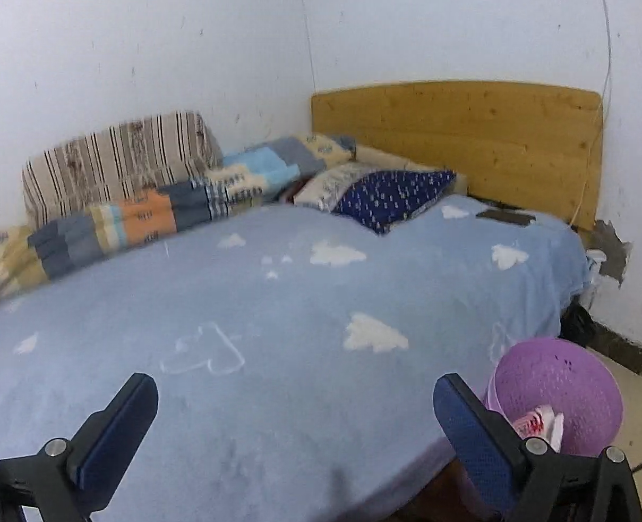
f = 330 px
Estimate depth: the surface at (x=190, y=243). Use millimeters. Approximately 882 millimeters.
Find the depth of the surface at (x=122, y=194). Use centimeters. Approximately 101.3 centimeters.
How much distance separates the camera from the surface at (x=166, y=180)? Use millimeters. Approximately 1087 millimeters.
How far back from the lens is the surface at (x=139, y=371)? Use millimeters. Approximately 407 millimeters.
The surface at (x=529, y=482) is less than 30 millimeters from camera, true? No.
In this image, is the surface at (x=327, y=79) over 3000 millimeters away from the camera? No.
